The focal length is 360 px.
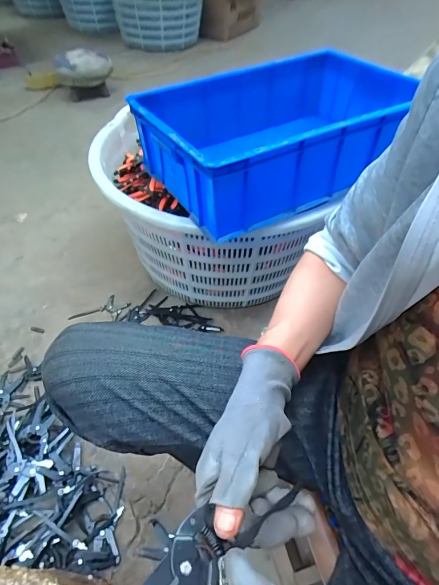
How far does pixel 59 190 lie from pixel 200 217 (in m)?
0.87

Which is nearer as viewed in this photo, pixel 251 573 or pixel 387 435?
pixel 251 573

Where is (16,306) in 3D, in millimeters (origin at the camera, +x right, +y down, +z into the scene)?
(-520, 35, 922)

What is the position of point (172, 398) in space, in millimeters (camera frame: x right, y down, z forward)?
(-49, 109, 369)

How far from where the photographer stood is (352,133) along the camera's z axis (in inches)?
23.11

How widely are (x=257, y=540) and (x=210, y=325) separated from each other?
629mm

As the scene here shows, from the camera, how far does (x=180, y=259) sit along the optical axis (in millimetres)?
774

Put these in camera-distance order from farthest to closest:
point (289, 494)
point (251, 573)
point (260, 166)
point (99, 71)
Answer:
point (99, 71) → point (260, 166) → point (289, 494) → point (251, 573)

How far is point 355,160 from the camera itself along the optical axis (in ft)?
2.09

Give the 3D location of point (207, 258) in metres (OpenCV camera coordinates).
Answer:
(-0.025, -0.070, 0.749)

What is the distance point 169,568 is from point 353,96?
916 mm

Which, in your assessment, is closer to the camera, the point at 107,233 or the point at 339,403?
the point at 339,403

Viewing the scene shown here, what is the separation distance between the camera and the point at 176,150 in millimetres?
564

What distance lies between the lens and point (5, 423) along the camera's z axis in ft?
2.32

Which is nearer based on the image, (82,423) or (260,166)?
(82,423)

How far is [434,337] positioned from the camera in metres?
0.23

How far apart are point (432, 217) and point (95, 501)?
66.6cm

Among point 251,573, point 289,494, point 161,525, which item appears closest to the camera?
point 251,573

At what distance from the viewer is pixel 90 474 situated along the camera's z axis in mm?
639

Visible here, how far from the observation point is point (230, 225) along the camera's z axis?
23.02 inches

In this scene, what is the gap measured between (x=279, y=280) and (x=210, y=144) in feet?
1.13

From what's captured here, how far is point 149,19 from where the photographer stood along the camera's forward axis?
1.59 meters

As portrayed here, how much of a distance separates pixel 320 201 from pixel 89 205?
0.80 meters
